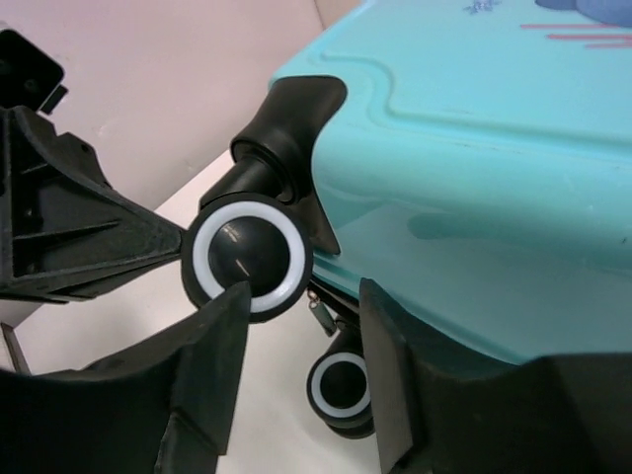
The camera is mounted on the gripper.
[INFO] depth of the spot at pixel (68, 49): 51.2 centimetres
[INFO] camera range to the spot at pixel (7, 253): 18.7 centimetres
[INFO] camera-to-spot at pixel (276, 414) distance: 32.4 centimetres
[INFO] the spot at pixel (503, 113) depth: 12.5 centimetres
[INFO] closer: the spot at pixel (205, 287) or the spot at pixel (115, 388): The spot at pixel (115, 388)
